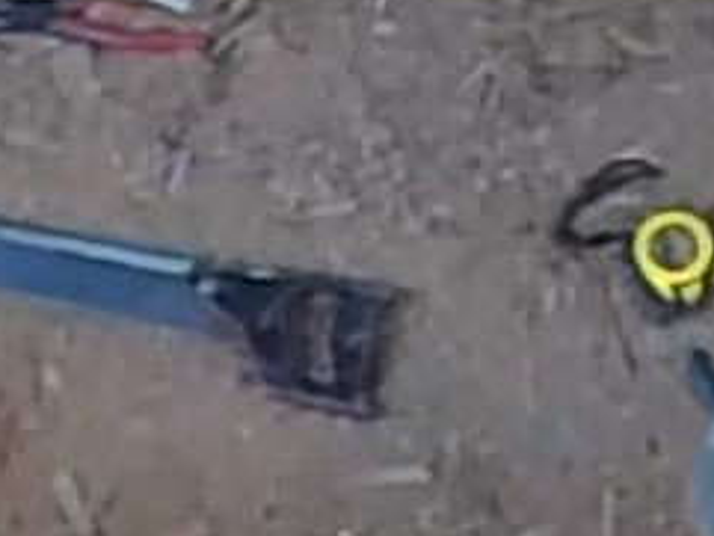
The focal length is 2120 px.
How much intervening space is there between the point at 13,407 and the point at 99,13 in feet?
1.007

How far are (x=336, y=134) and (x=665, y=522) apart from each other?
370 mm

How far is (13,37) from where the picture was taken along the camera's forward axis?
1.594 metres

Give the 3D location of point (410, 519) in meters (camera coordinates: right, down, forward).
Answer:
(0.037, 0.173, 1.465)

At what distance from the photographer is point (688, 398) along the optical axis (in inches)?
57.88

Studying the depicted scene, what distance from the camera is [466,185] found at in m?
1.536

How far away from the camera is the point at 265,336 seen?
4.909ft

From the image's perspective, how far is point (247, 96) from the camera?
1574 mm

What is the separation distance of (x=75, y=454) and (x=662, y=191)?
0.457m

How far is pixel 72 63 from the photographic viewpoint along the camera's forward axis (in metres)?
1.582

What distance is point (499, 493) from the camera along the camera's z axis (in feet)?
4.821

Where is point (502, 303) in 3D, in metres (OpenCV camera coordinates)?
(0.103, 0.025, 1.507)

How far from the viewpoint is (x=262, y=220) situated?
153.8cm

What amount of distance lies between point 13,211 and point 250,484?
0.857ft

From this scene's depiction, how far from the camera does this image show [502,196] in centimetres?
153.4

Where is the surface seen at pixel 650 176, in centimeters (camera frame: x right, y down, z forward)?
(21.4, -6.7, 153.2)

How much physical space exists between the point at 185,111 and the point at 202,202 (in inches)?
2.95

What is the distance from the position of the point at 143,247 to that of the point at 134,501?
18.1 centimetres
